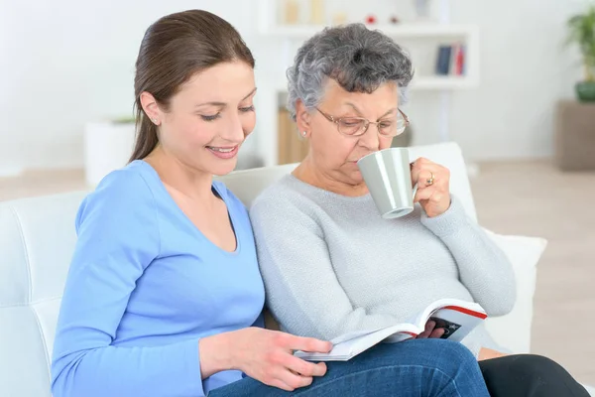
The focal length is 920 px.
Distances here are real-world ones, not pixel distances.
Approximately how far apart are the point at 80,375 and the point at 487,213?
12.9 ft

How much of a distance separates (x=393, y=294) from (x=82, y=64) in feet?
16.3

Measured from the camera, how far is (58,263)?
66.8 inches

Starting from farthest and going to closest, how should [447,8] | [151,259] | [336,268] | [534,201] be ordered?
[447,8], [534,201], [336,268], [151,259]

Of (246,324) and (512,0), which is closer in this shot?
(246,324)

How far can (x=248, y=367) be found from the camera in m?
1.41

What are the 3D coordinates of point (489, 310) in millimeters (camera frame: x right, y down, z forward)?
(402, 234, 1923)

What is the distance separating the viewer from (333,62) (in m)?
1.78

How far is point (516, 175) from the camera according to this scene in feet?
20.6

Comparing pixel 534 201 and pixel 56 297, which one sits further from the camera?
pixel 534 201

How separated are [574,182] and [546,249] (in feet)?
5.72

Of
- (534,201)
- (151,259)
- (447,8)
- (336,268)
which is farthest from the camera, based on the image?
(447,8)

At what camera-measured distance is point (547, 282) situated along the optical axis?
12.8 ft

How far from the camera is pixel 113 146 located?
549 centimetres

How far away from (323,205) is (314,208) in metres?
0.04

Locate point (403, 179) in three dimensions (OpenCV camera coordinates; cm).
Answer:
(18, -3, 160)

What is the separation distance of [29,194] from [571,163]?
359cm

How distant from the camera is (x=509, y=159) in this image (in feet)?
22.8

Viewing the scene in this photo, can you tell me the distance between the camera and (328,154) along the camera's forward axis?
5.98 feet

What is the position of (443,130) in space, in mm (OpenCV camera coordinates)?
(1073, -498, 6738)

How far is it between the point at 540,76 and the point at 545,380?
5.64 meters

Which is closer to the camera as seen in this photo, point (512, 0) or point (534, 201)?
point (534, 201)

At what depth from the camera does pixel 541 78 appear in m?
6.85
